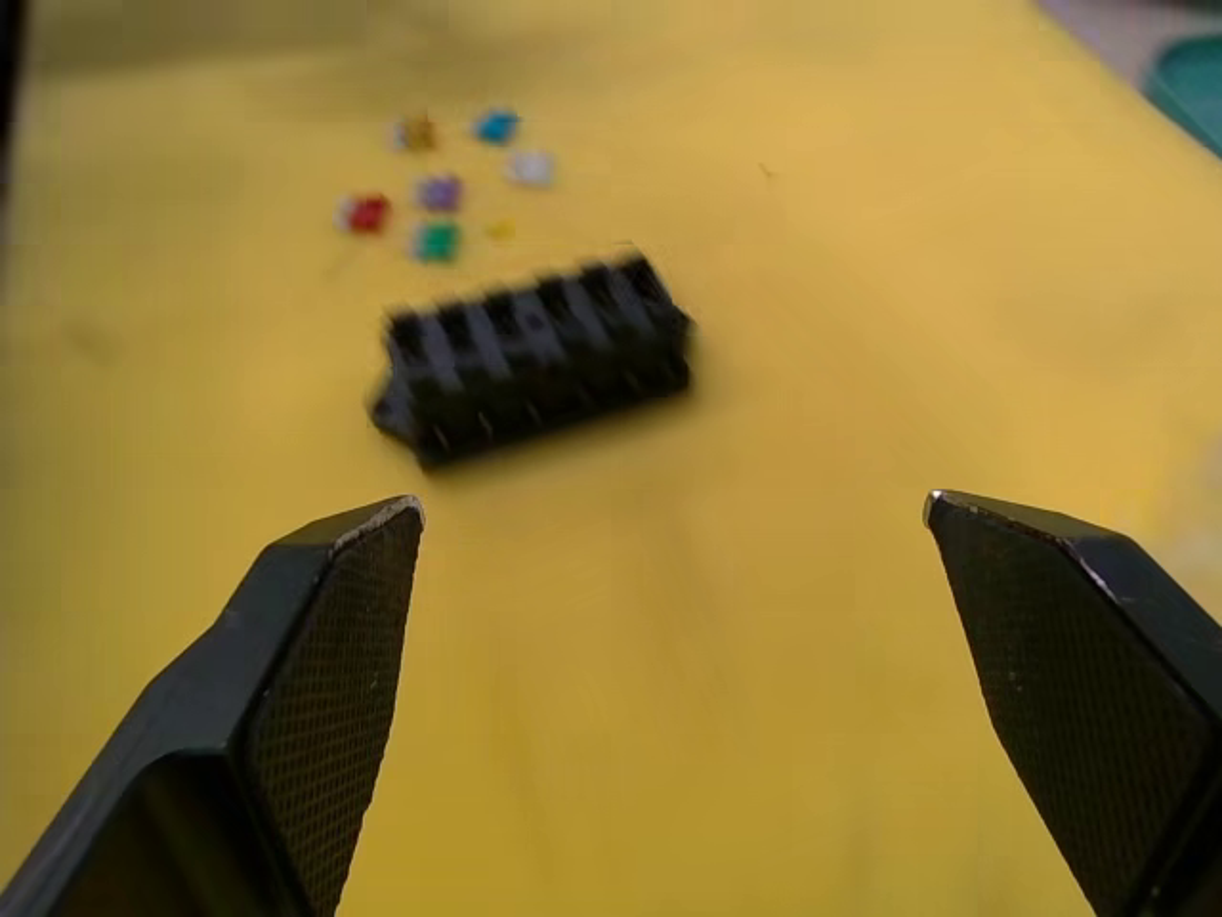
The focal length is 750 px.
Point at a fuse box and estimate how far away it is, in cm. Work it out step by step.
Location: (533, 356)
Opposite edges: (373, 401), (689, 321)
Size in the image = √((689 - 373)² + (401 - 321)²) = 326 px
True size ≈ 10.1 cm
Distance = focal length · true size / size in the image = 750 · 10.1 / 326 = 23.2 cm
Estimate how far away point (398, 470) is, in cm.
22.5
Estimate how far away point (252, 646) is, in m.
0.062
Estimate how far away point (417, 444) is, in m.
0.216
